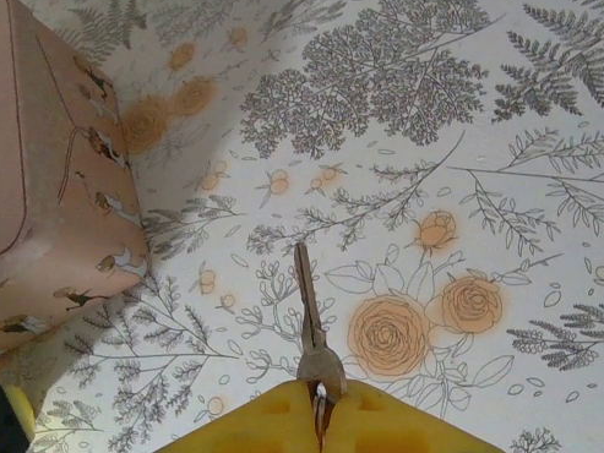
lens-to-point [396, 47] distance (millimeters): 276
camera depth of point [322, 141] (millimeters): 275
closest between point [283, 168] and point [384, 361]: point [384, 361]
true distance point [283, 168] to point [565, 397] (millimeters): 180
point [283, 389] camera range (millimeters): 87
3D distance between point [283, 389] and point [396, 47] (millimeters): 239
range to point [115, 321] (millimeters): 289
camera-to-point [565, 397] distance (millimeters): 193
